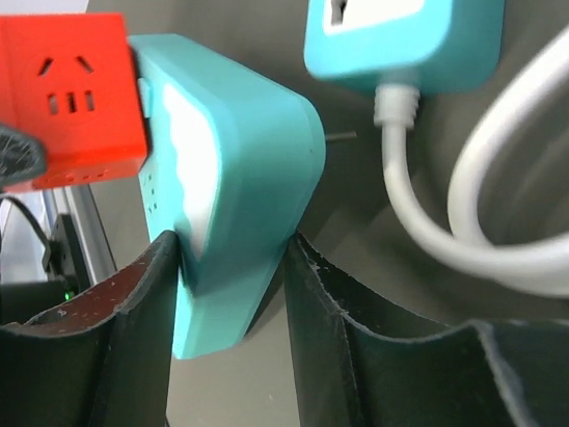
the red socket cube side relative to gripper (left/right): left
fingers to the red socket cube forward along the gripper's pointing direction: 4.3 centimeters
